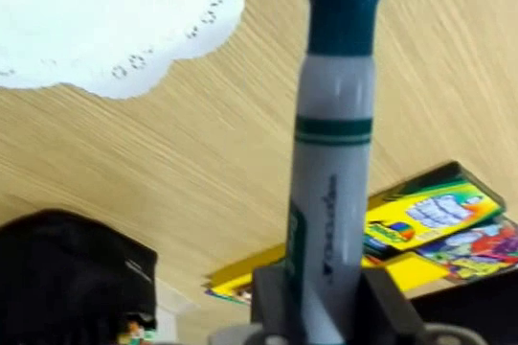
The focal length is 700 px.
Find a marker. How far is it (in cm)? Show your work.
Location: (336, 190)
Edge pixels: (293, 142), (369, 148)
Size in pixels = √((369 − 293)² + (148 − 142)²) = 76 px
Real size ≈ 1.7 cm
Distance from the camera = focal length × real size / size in pixels = 700 × 1.7 / 76 = 15.7 cm
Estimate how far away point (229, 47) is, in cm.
53.5
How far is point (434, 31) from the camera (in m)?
0.552
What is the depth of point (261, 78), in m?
0.578
